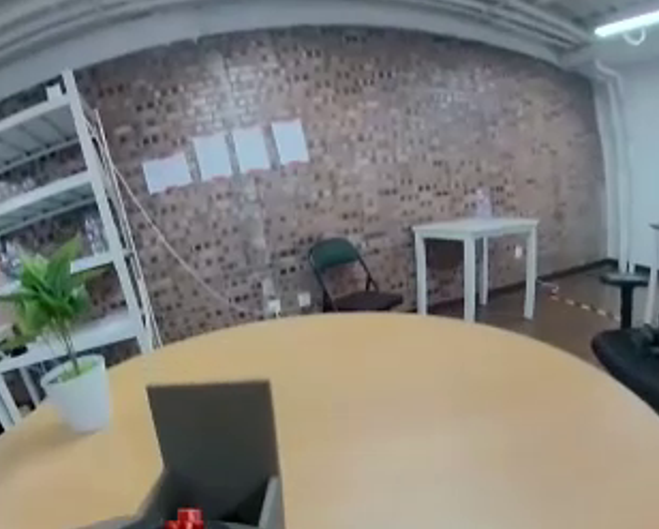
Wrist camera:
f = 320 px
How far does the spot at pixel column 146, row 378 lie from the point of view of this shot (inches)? 20.6 inches.
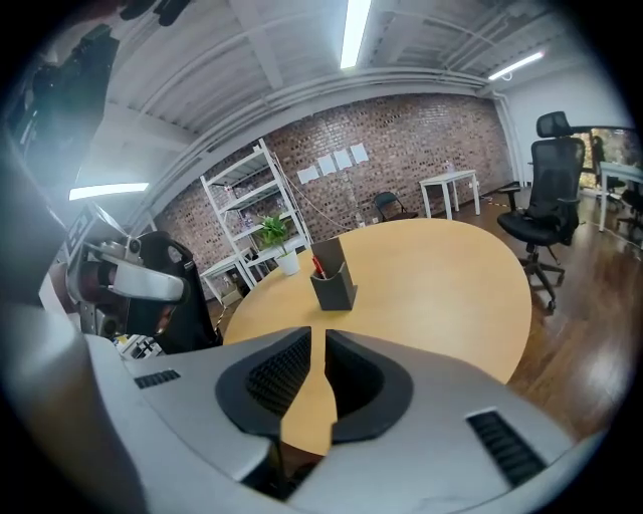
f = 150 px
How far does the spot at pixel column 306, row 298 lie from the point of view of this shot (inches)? 18.1 inches.
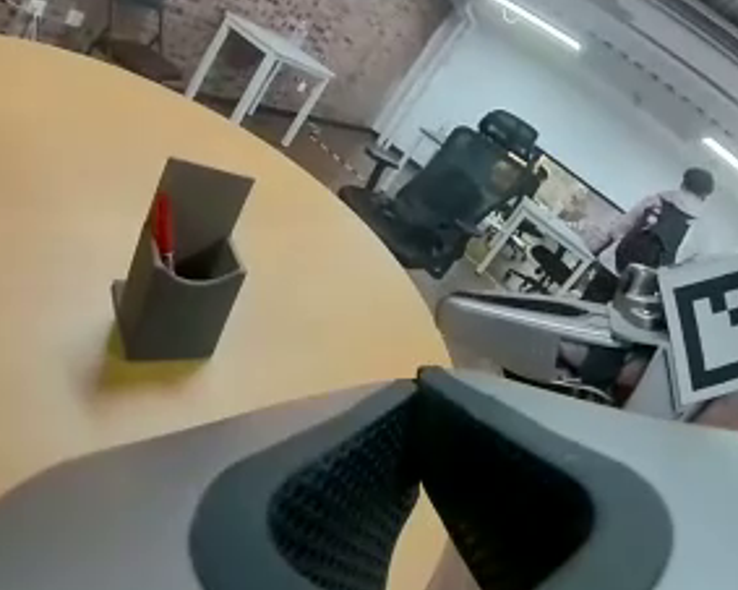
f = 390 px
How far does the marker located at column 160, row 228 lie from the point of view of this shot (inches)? 11.9 inches.
